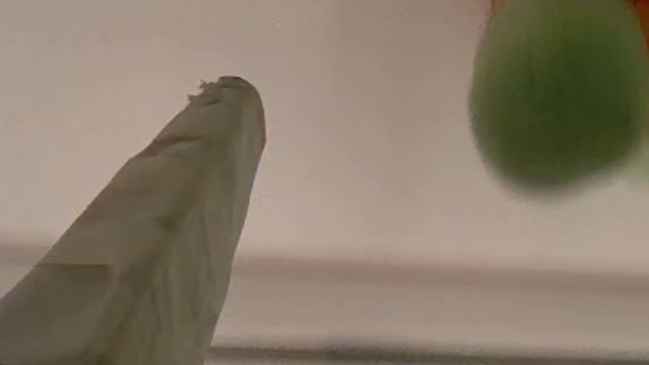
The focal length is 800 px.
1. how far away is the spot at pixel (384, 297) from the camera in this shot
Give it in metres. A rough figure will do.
0.22 metres
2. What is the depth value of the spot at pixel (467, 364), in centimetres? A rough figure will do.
22 centimetres
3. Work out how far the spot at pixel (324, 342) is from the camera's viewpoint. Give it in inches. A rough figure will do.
9 inches
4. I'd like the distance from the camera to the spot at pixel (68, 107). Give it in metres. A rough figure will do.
0.21 metres
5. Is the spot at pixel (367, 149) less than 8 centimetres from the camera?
No
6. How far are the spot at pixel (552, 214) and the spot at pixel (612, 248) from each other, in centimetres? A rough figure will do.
2 centimetres
